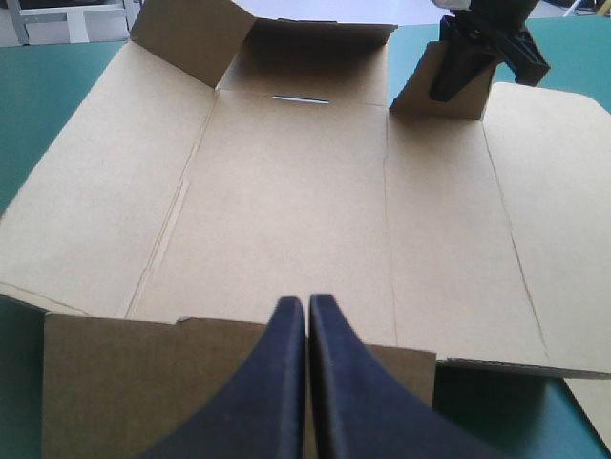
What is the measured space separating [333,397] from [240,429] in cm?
1.6

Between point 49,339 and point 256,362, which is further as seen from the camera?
point 49,339

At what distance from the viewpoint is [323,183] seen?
34.7 centimetres

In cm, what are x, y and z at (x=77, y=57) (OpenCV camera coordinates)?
(-30.4, -20.1, 64.8)

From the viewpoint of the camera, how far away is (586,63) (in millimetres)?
727

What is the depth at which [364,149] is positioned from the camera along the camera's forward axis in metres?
0.373

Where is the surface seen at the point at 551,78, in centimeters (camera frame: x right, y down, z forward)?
(35.2, -18.0, 67.4)

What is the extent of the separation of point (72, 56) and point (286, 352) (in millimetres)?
682

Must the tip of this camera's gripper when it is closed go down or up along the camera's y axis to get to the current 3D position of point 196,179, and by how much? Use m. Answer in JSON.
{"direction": "up", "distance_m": 0.051}

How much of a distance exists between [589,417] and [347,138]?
0.245m

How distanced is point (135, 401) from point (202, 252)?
112mm

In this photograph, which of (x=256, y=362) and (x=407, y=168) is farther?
(x=407, y=168)

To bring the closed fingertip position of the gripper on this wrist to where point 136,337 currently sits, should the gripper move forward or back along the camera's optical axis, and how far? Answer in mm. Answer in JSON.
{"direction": "forward", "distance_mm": 82}

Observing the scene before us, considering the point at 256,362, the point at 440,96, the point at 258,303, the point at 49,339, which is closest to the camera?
the point at 256,362

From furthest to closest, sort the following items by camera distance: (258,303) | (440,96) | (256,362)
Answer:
(440,96)
(258,303)
(256,362)

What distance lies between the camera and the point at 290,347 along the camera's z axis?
9.0 cm

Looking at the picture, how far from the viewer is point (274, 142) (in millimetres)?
376

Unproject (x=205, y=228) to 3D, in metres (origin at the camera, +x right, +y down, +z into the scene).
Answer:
(-0.064, 0.015, 0.314)

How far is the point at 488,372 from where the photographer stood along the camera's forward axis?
302 millimetres

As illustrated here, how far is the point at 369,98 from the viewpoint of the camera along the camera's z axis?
41.8 cm

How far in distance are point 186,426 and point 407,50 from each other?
0.745m

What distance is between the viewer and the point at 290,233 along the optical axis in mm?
314

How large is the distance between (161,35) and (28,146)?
0.200m

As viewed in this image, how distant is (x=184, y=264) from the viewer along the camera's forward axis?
0.294 meters

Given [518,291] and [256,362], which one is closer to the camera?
[256,362]

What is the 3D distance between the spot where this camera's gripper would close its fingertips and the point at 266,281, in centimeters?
17.0

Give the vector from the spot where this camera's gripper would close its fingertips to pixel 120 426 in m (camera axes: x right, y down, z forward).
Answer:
(-0.078, 0.062, 0.082)
